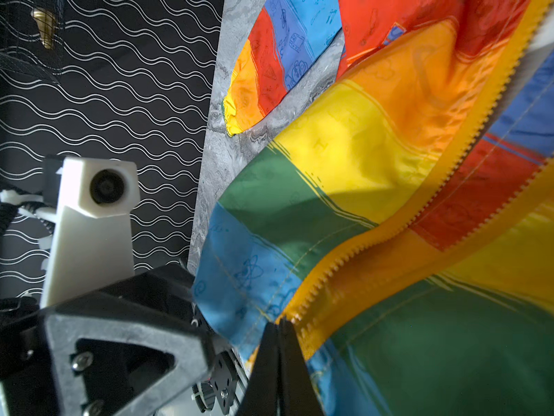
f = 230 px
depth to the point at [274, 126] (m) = 0.339
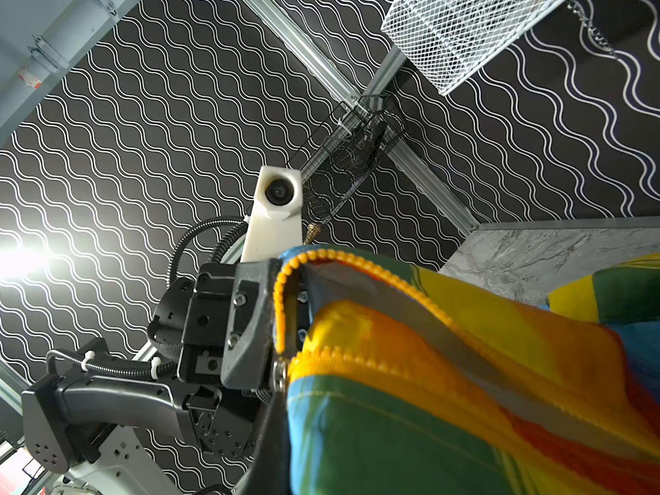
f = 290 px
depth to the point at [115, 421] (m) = 0.276
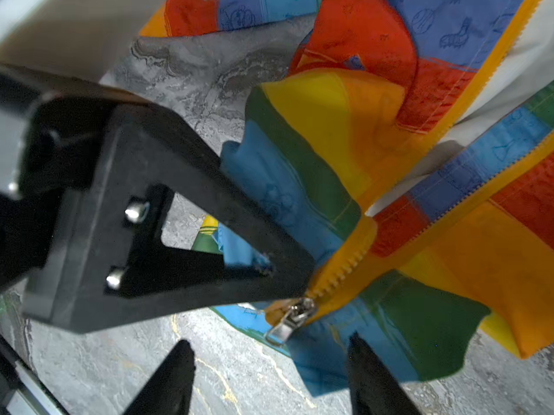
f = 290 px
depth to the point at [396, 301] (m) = 0.129
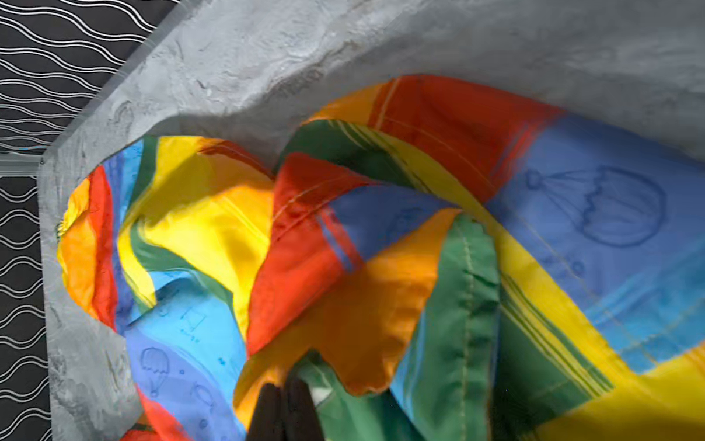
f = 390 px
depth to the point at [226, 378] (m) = 0.266
